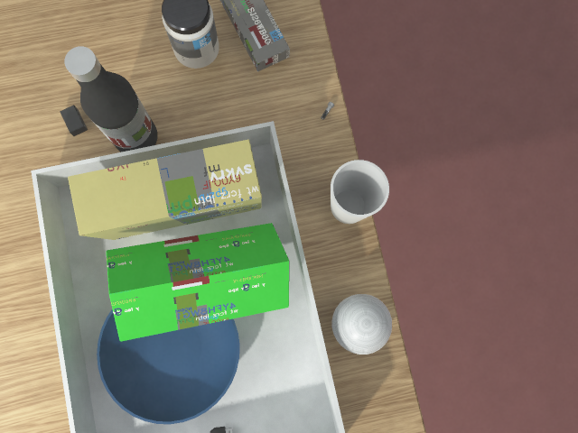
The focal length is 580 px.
Question: Find the distance between the ball at <361, 324> and the camera.
A) 325.0 centimetres
B) 31.4 centimetres
C) 149.2 centimetres
D) 68.5 centimetres
Answer: D

Question: Which of these is closer to the viewer: the cup at <358, 191> or the box at <166, 191>?
A) the box
B) the cup
Answer: A

Question: Give me the depth of the surface at <483, 236>.
A) 149.2 centimetres
B) 530.7 centimetres
C) 347.7 centimetres
D) 227.8 centimetres
Answer: A

Question: Can you tell how far the surface at <194, 220> is from the camera?
A) 73.8 centimetres
B) 41.3 centimetres
Answer: A

